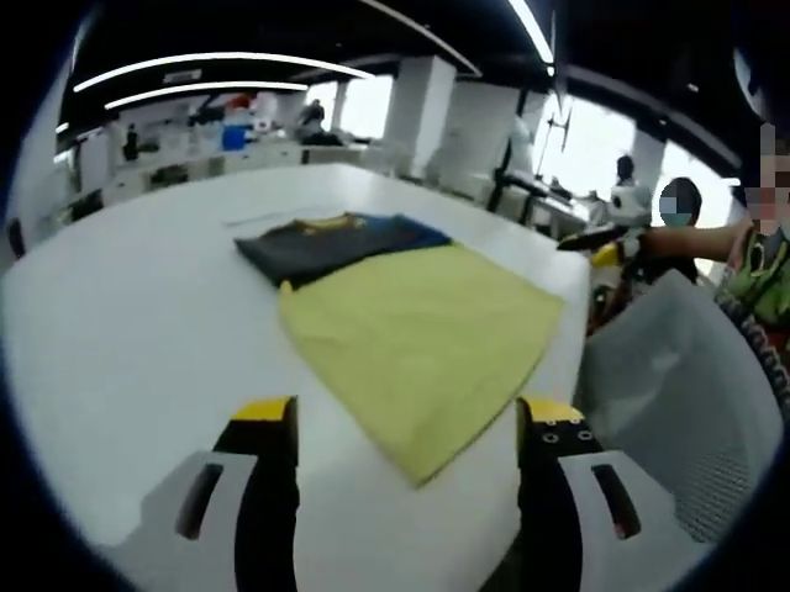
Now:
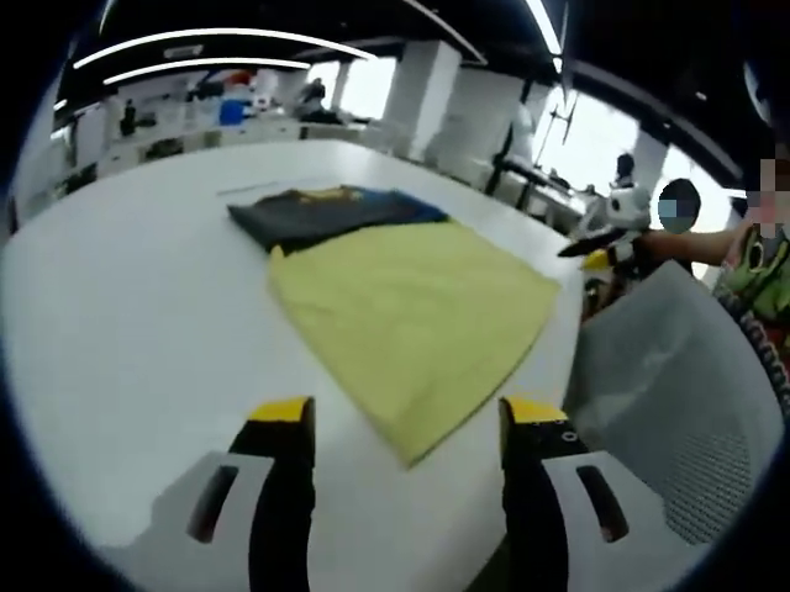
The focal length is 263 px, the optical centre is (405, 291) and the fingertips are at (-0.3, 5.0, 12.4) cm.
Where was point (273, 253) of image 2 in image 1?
[282, 288]
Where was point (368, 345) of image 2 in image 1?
[375, 375]
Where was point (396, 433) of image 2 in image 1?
[404, 457]
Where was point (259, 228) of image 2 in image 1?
[267, 262]
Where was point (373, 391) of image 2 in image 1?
[380, 419]
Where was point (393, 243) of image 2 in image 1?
[398, 271]
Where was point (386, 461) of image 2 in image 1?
[395, 482]
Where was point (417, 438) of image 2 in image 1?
[425, 461]
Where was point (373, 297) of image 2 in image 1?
[379, 327]
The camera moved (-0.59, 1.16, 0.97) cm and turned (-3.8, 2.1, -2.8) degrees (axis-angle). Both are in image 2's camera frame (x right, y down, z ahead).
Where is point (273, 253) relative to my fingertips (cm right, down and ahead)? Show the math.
Same point in image 1: (282, 288)
Lens distortion: too large to triangulate
Estimated depth ≈ 25.7 cm
Right of the camera ≈ -14.3 cm
Down from the camera ≈ -4.1 cm
From the fingertips = (right, down, depth) - fingertips = (-14.3, -4.1, 25.7) - (-0.3, 5.0, 12.4) = (-14.0, -9.1, 13.3) cm
If I closed now, would that point be between the fingertips? no
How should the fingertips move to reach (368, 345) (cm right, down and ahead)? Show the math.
Same point in image 1: (375, 375)
Lens distortion: too large to triangulate
Estimated depth ≈ 20.1 cm
Right of the camera ≈ -2.9 cm
Down from the camera ≈ 4.3 cm
From the fingertips = (right, down, depth) - fingertips = (-2.9, 4.3, 20.1) - (-0.3, 5.0, 12.4) = (-2.6, -0.7, 7.7) cm
If I closed now, would that point be between the fingertips? no
